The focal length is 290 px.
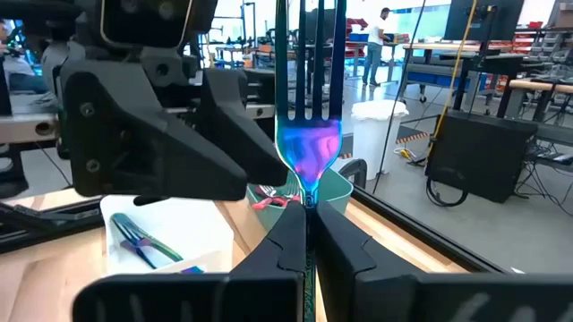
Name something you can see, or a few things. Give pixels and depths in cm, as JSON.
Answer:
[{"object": "iridescent fork", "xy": [308, 134], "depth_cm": 10.1}]

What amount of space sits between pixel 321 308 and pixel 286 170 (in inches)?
11.23

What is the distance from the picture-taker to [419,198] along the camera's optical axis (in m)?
2.19

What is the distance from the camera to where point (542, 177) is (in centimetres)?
228.1

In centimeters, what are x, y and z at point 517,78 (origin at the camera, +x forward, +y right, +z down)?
(238.9, 194.5, -70.5)

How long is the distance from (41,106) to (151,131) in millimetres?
56

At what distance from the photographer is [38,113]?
11.9cm

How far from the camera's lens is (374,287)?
0.05 meters

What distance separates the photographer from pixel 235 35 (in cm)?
477.5

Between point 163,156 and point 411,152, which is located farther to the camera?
point 411,152

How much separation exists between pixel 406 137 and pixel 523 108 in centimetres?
123.0

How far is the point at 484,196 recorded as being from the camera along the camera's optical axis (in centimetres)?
211.9

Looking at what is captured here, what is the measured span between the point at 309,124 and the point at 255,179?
0.131 feet

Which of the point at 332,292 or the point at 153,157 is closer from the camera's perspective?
the point at 332,292

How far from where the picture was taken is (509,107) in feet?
7.34

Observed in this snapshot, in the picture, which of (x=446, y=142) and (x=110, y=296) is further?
(x=446, y=142)

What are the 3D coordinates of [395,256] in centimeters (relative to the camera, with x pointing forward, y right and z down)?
(6.6, 2.5, 2.1)

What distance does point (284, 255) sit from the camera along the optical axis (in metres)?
0.07
